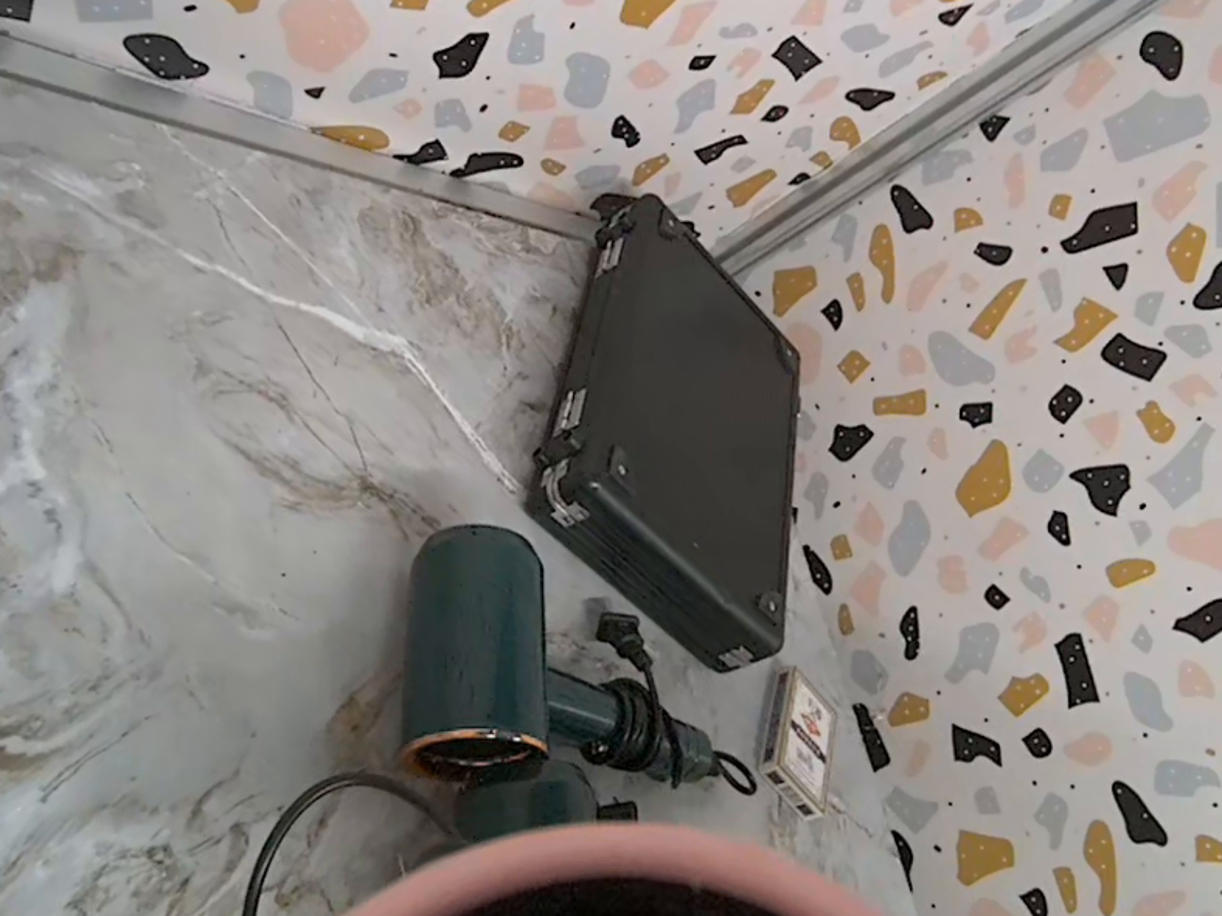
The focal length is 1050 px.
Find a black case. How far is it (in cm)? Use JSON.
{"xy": [665, 457], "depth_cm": 69.4}
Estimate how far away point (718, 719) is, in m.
0.740
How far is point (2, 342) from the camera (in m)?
0.461
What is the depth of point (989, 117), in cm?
86.6
